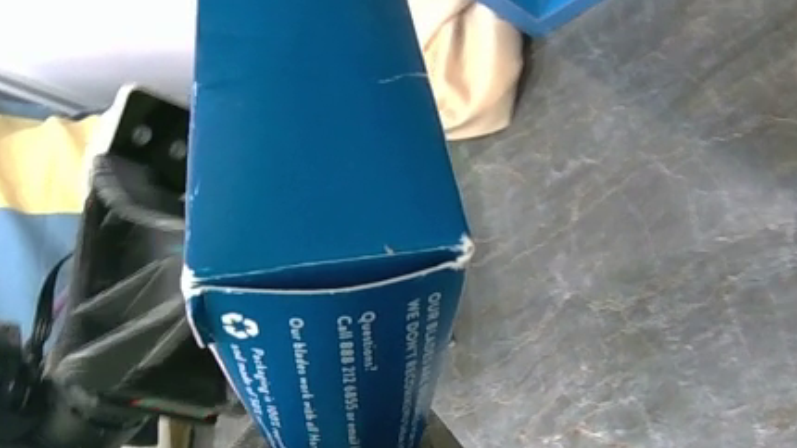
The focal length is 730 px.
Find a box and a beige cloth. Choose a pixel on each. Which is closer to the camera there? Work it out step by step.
Box: at (328, 243), depth ≈ 8.0 cm
Beige cloth: at (471, 49), depth ≈ 44.5 cm
Comparison: 8.0 < 44.5
Closer to the camera: box
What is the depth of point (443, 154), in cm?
8.7
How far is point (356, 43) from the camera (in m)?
0.10
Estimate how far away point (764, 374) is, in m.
0.30
